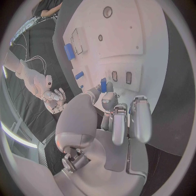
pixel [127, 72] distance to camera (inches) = 4.1
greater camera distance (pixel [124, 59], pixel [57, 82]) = pixel [57, 82]
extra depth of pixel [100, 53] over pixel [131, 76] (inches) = 0.8
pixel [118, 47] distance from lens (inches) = 3.5
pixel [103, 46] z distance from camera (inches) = 4.3
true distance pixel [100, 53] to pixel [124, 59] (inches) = 2.4
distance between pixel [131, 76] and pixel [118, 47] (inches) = 2.2
